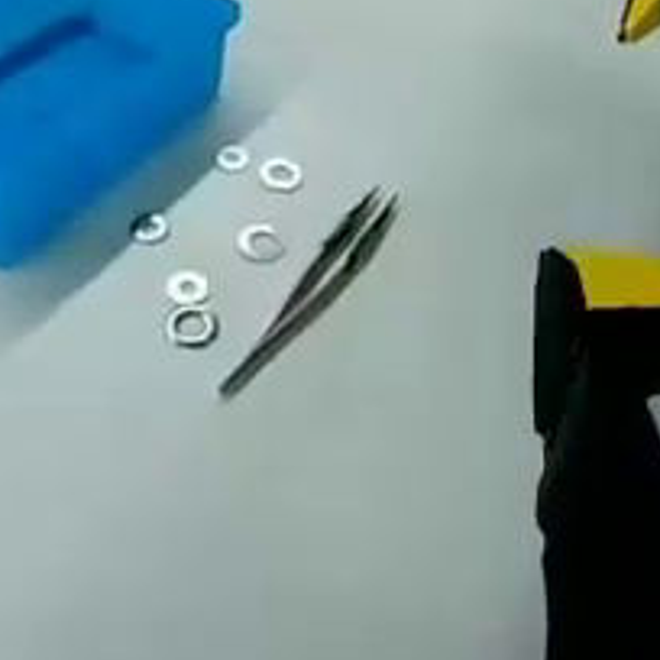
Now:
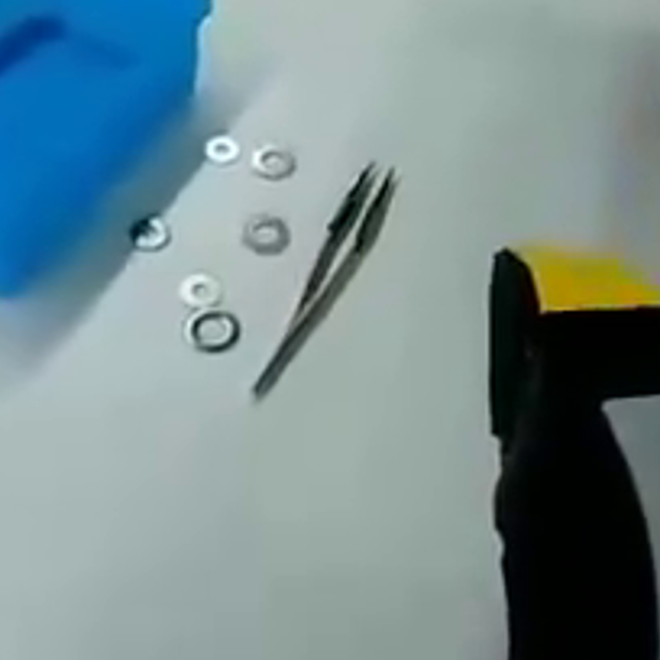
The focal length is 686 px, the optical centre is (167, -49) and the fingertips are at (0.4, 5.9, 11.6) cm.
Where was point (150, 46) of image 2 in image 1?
[174, 49]
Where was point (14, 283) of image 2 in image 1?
[15, 257]
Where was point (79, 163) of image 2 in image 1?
[92, 152]
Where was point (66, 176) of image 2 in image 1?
[78, 162]
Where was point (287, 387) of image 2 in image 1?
[259, 390]
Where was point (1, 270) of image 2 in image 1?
[5, 244]
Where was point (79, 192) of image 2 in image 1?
[88, 179]
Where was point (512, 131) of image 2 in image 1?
[527, 173]
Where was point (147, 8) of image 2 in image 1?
[177, 13]
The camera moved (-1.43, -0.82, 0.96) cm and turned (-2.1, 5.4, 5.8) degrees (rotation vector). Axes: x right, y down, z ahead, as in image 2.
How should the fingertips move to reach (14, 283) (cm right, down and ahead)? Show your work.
In image 1: (15, 257)
Lens distortion: too large to triangulate
Estimated depth: about 23.2 cm
Right of the camera: about -5.7 cm
Down from the camera: about 12.5 cm
From the fingertips = (right, down, depth) - fingertips = (-5.7, 12.5, 23.2) - (0.4, 5.9, 11.6) = (-6.1, 6.6, 11.6) cm
Would closing now pinch that exact spot? no
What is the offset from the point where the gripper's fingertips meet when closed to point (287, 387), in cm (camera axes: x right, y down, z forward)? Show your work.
In image 1: (259, 390)
Lens distortion: large, but it has little effect on this depth
With the camera's turn undone = (259, 390) rotated by (2.1, -5.4, -5.8) degrees = (234, 343)
Parallax in x = 234 - 287 = -53 px
Pixels from centre = 234 - 167 = 67 px
Depth = (focal length * move right - pixels from centre * move ahead) / parallax = (686 * (-1.43) - 67 * 0.96) / (-53) = (-980.98 - 64.32) / (-53) = -1045.3 / (-53) = 19.7 cm
Right of the camera: about 4.1 cm
Down from the camera: about 14.8 cm
From the fingertips = (right, down, depth) - fingertips = (4.1, 14.8, 19.7) - (0.4, 5.9, 11.6) = (3.7, 8.9, 8.1) cm
Would closing now pinch that exact spot? no
